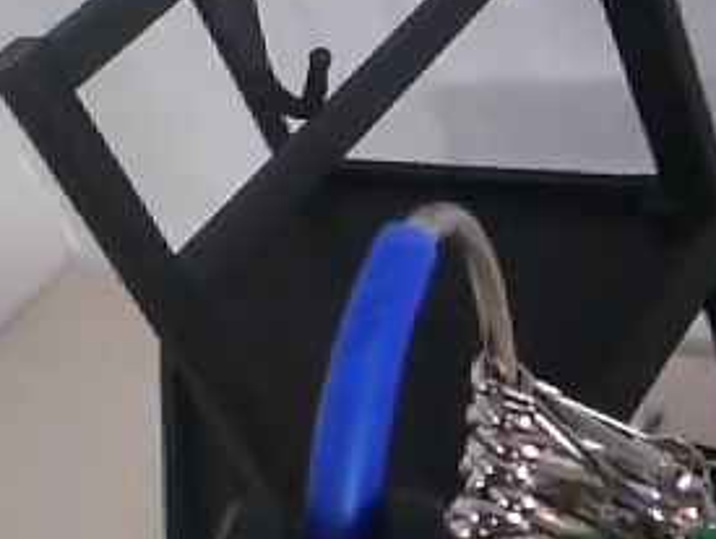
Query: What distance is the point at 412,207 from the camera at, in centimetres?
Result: 57.8 cm
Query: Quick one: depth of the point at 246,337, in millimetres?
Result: 547 mm
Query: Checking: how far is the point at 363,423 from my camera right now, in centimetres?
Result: 11.2 cm
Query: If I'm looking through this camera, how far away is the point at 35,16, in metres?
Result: 0.865 m
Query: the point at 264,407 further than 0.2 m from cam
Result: Yes
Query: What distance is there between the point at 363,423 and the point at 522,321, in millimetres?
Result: 371 mm
